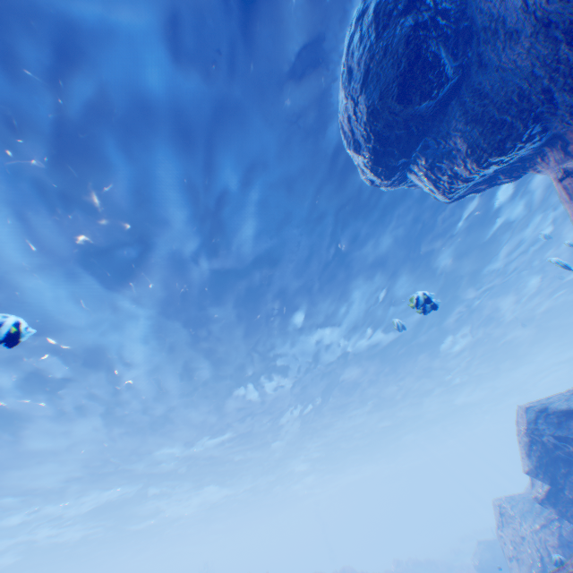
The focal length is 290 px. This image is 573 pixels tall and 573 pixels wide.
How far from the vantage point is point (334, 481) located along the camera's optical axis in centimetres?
5297

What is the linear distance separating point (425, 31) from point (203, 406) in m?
19.7

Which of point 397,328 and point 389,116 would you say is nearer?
point 389,116

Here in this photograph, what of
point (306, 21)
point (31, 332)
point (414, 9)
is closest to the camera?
point (31, 332)

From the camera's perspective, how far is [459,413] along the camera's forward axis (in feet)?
144

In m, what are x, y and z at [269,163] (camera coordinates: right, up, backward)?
(-0.54, 3.80, -8.85)

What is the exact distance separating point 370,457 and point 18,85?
185 ft

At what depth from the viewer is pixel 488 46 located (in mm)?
4422

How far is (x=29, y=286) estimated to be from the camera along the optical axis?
9297 mm

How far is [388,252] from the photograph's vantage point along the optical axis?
13344 millimetres

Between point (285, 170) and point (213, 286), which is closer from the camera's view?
point (285, 170)

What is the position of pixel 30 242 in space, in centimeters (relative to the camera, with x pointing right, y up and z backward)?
(-747, 130, -838)

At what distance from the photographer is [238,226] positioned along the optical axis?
10078 mm

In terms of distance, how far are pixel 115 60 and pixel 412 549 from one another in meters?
75.4

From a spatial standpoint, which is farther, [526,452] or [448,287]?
[448,287]

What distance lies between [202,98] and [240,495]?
45.5 metres

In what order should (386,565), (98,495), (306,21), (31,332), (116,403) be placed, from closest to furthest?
1. (31,332)
2. (306,21)
3. (116,403)
4. (98,495)
5. (386,565)

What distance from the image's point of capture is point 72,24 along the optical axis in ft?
18.9

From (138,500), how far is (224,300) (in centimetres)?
2752

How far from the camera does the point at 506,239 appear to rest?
50.9 feet

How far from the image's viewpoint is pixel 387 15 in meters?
4.44

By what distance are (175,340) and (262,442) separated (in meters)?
18.1

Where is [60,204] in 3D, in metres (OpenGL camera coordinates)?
(-6.25, 2.27, -7.93)
